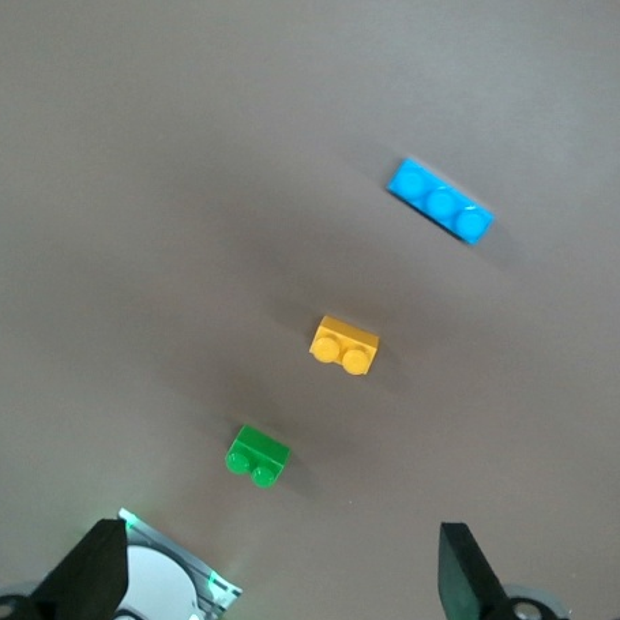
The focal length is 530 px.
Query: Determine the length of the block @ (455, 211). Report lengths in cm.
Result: 9.3 cm
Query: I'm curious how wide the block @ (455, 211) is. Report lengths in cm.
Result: 3.2 cm
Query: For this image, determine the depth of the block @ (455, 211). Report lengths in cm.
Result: 46.7 cm
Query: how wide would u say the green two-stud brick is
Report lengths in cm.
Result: 6.0 cm
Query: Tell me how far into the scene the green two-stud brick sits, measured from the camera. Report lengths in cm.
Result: 58.4 cm
